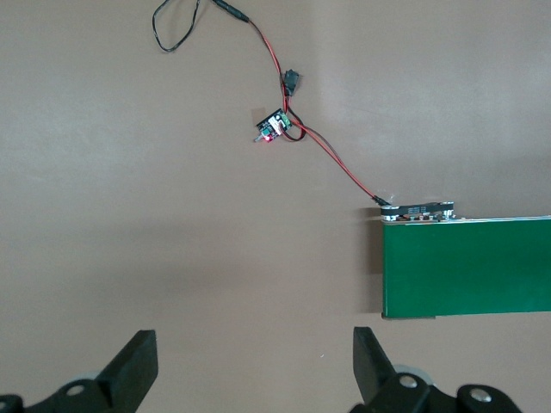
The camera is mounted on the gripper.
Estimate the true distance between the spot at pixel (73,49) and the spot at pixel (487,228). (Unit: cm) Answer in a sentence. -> Taking depth into account, the spot at pixel (73,49) and the spot at pixel (487,228) are 71.6 centimetres apart.
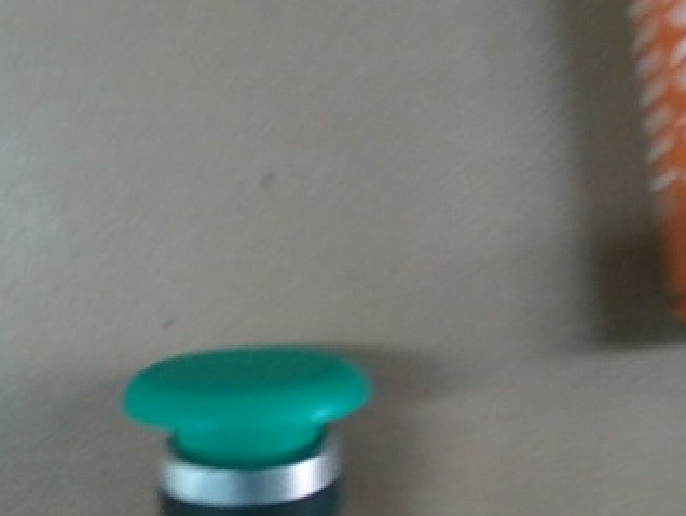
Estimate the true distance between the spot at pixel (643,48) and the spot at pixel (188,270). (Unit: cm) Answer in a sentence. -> Taking depth into account, the spot at pixel (643,48) and the spot at pixel (188,270) are 8.6 centimetres apart.
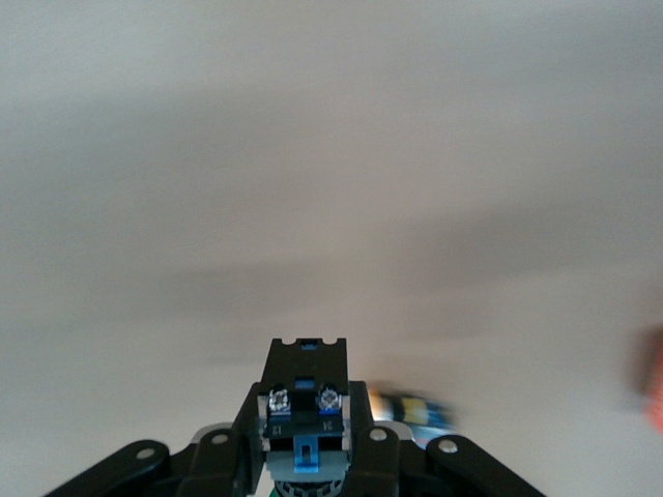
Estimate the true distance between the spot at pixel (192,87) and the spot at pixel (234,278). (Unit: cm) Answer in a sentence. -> Taking depth into account, the spot at pixel (192,87) and the spot at pixel (234,278) are 11.9 centimetres apart.
